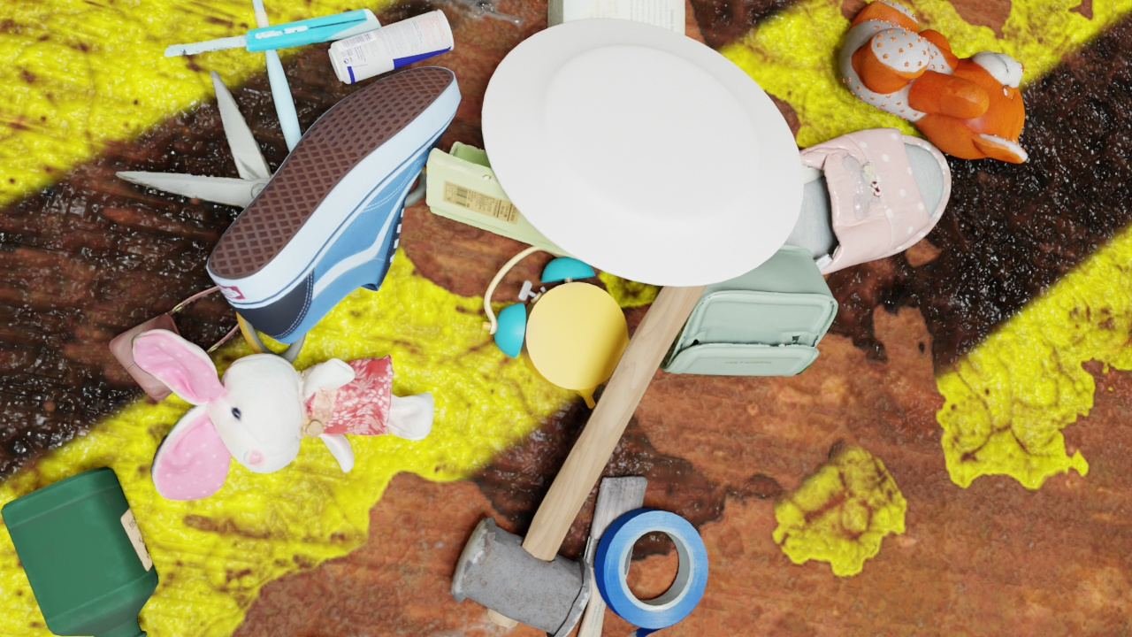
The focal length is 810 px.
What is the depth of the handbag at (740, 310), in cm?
64.7
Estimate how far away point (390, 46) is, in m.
0.627
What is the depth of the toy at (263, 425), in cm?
57.0
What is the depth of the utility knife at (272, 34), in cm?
62.0
